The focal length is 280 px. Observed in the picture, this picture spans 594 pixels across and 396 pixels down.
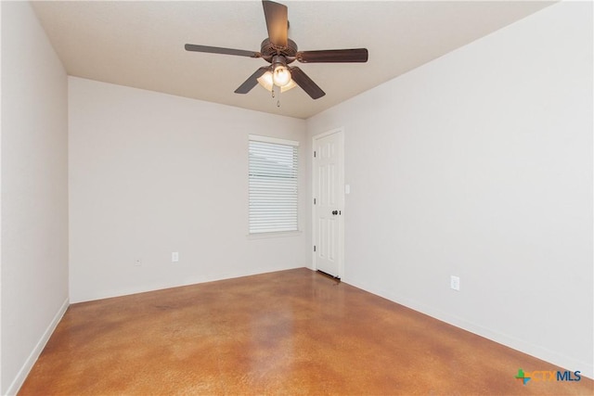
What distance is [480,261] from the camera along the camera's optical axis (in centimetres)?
244

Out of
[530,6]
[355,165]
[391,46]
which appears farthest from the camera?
[355,165]

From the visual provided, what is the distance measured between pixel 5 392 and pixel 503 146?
3696 millimetres

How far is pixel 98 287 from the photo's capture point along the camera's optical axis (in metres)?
3.29

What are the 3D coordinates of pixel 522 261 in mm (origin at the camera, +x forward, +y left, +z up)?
(2178, -1744, -487)

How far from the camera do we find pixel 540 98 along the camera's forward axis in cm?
209

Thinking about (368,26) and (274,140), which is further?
(274,140)

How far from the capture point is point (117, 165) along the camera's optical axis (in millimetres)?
3404

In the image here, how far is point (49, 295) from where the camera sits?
8.00 feet

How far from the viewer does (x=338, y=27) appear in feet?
7.37

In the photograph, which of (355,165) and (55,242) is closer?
(55,242)

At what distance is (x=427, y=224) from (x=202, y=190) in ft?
9.41

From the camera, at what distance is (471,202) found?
2.50 meters

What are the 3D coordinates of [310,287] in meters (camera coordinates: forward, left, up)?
(3.73, -0.18, -1.18)

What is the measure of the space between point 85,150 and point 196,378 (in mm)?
2834

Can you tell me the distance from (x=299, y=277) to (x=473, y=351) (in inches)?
94.3

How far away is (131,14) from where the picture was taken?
210 centimetres

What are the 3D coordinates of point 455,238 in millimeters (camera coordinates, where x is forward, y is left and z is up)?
(2627, -1473, -380)

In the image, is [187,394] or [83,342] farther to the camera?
[83,342]

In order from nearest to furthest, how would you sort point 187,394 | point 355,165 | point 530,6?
1. point 187,394
2. point 530,6
3. point 355,165

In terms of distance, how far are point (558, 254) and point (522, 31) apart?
5.57 ft

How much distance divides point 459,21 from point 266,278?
142 inches

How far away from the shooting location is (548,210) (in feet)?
6.72
